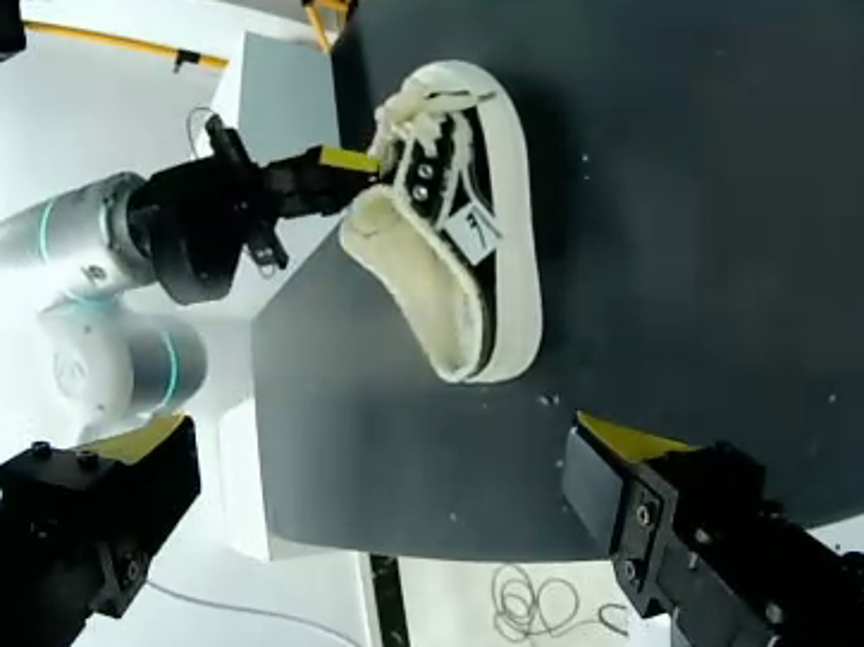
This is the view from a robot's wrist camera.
Quick check: width of the shoe at [442, 232], in cm? Reply in plain English.
Probably around 13.6 cm.
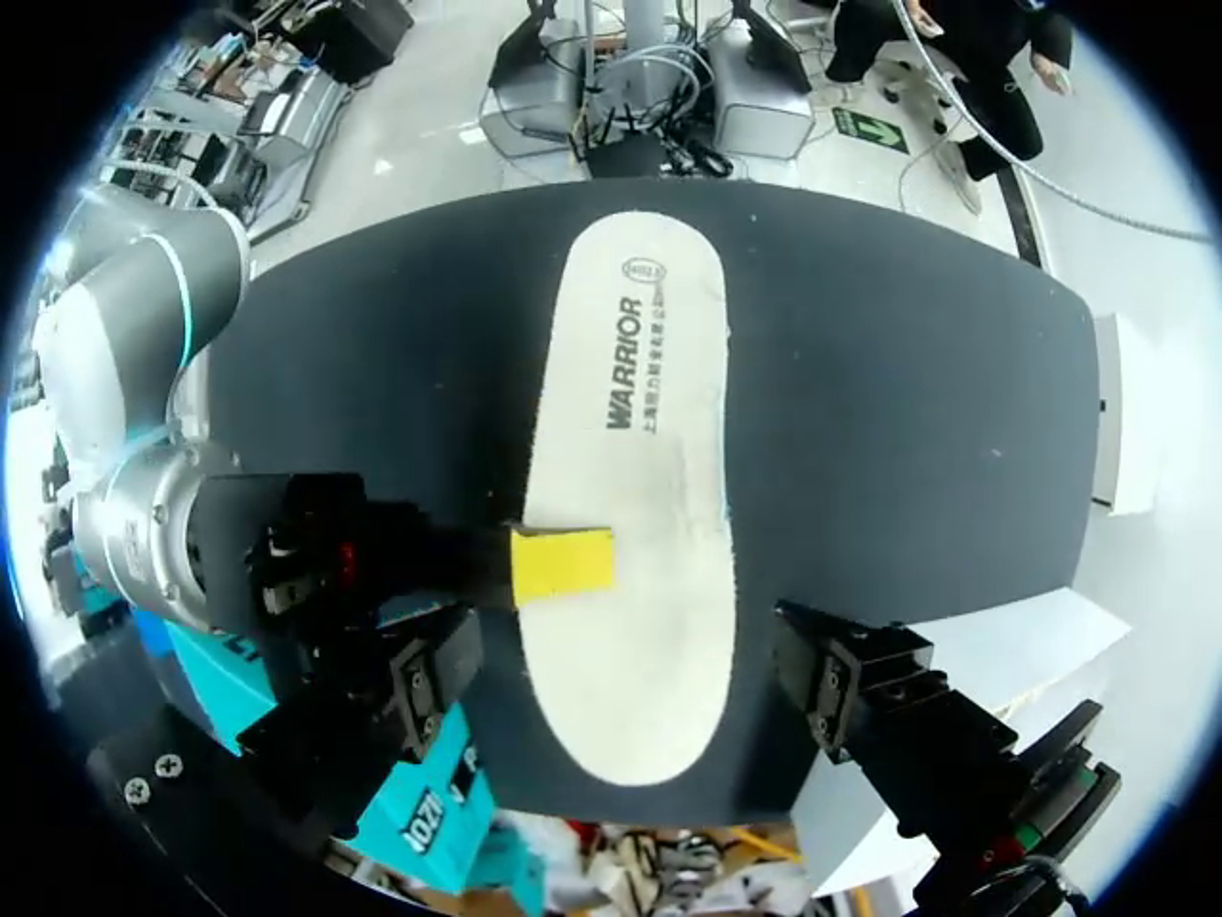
Quick check: width of the white insole at [631, 663], in cm? Reply in plain English.
Probably around 7.2 cm.
